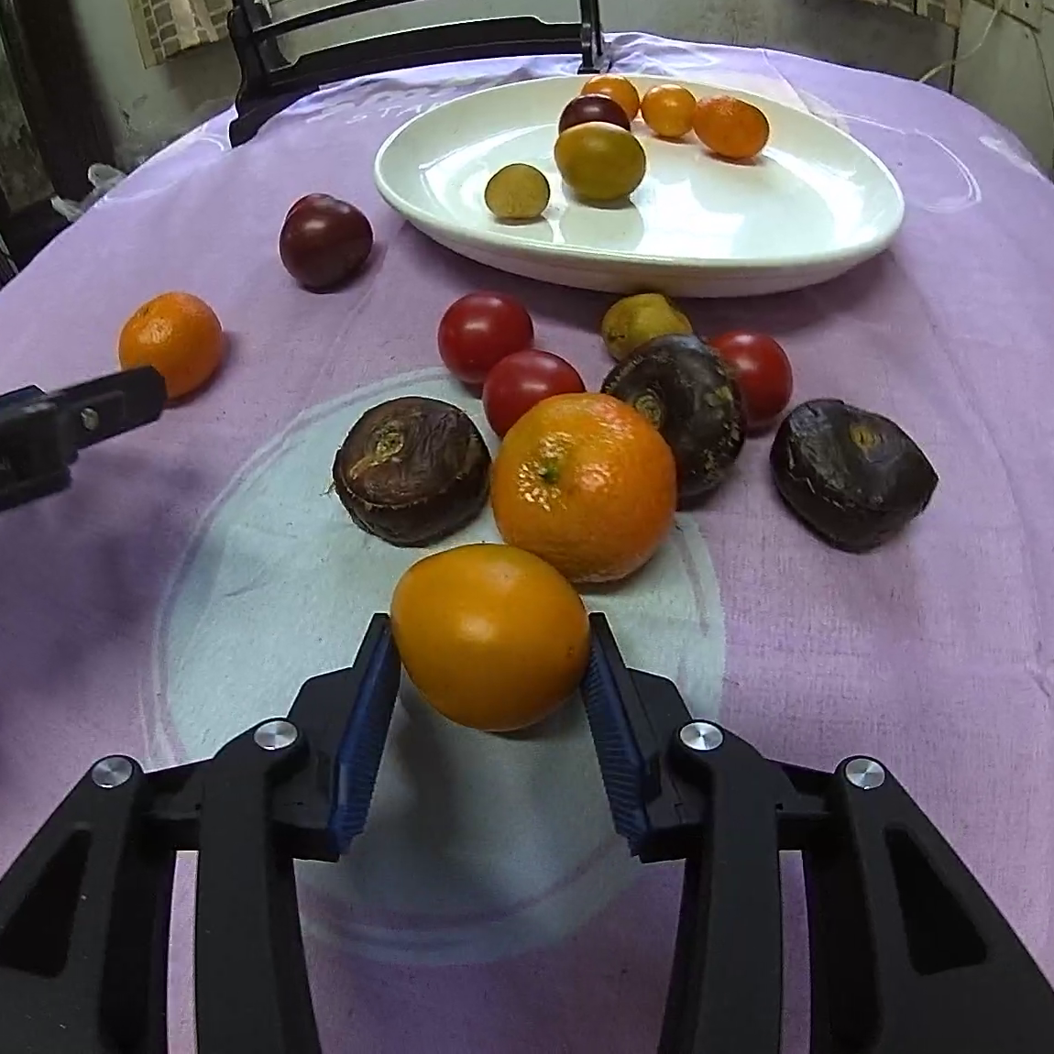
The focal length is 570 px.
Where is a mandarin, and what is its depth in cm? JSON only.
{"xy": [585, 487], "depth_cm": 11.5}
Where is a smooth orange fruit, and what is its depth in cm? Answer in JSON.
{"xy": [490, 635], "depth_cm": 9.7}
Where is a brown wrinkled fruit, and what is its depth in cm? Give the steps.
Location: (412, 470)
Edges: (344, 508), (480, 434)
Apparent size = √((480 - 344)² + (508 - 434)²) = 155 px
True size ≈ 4.0 cm
Distance from the camera = focal length × true size / apparent size = 570 × 4.0 / 155 = 14.7 cm
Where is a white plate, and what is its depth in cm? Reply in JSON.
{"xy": [763, 230], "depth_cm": 21.0}
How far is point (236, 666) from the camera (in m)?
0.13
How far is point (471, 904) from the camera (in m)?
0.10
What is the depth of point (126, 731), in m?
0.12
